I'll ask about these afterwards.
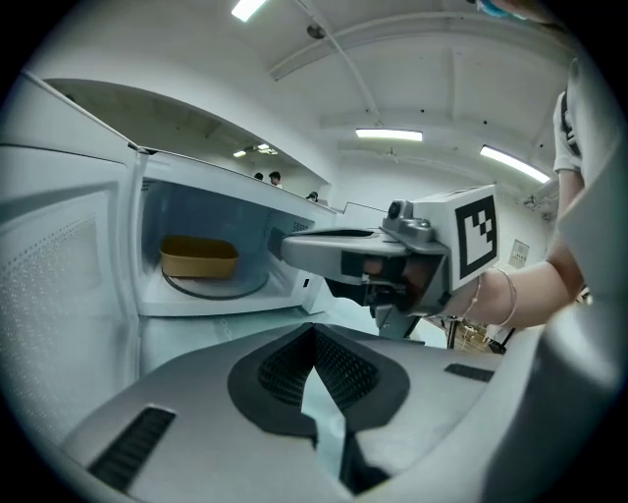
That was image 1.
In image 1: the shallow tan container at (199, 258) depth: 24.7 cm
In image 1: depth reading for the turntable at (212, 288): 25.5 cm
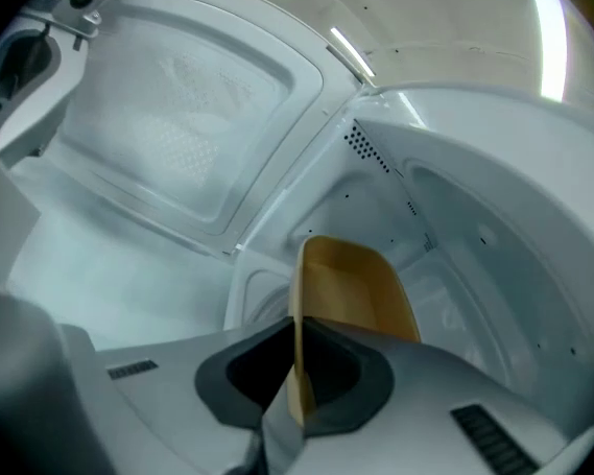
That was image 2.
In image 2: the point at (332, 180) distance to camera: 13.8 cm
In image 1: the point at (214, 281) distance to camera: 27.7 cm
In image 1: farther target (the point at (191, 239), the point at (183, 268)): the point at (191, 239)
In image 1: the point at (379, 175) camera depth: 326.0 cm
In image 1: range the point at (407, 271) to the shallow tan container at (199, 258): 32.7 cm
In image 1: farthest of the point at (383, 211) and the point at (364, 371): the point at (383, 211)
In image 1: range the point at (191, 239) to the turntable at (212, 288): 15.7 cm
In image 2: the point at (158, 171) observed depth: 11.5 cm
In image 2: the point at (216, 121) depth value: 10.1 cm
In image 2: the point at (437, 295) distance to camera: 18.7 cm
